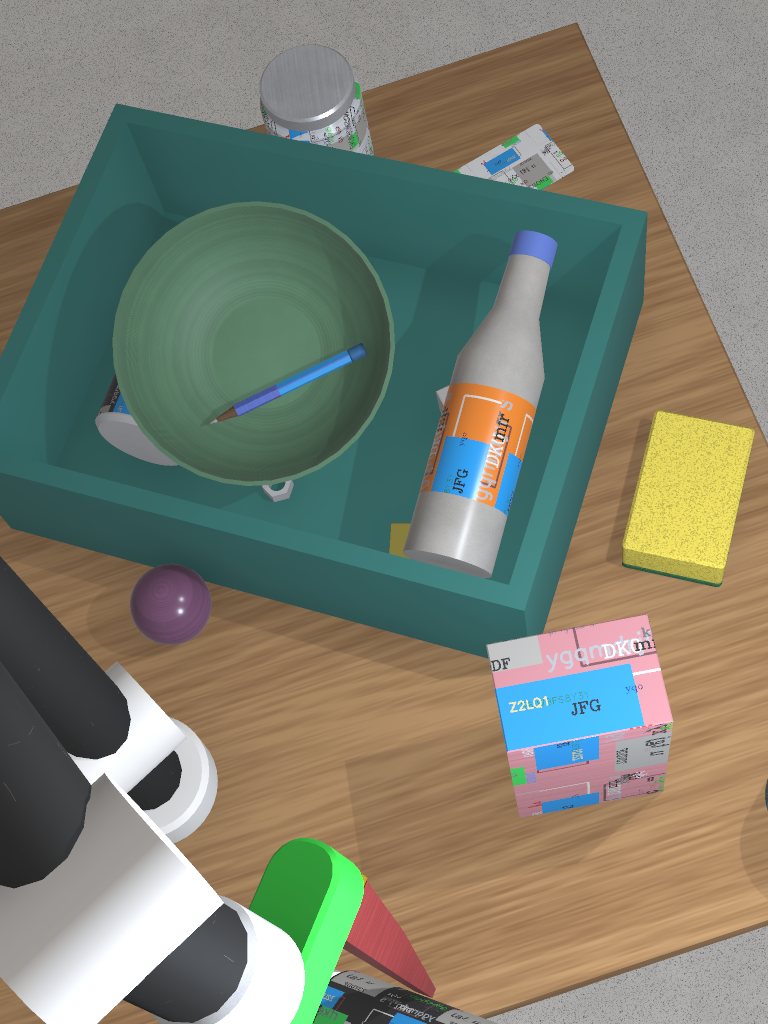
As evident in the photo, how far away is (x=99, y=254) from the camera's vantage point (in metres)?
1.221

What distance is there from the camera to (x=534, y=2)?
2538 mm

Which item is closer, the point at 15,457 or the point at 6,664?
the point at 6,664

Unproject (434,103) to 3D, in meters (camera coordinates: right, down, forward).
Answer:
(0.041, -0.329, 1.330)

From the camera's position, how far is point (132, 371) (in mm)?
1142

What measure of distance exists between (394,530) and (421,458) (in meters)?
0.078

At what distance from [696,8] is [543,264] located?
5.109 ft

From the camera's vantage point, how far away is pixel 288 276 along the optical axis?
1174 mm

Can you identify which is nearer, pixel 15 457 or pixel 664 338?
pixel 15 457

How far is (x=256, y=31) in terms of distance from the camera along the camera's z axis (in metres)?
2.581

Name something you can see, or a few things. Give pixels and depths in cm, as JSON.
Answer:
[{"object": "box", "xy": [582, 714], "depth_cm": 94.6}, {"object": "bowl", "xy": [248, 336], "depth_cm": 118.1}]

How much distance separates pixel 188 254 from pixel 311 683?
31.1cm

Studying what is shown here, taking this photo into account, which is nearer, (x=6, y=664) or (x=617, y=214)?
(x=6, y=664)

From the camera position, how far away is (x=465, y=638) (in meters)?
1.114

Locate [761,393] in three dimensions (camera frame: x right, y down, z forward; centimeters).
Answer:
(51.0, -16.0, 223.2)

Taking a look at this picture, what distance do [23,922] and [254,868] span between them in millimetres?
547

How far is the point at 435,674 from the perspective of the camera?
1140mm

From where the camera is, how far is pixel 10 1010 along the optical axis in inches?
42.66
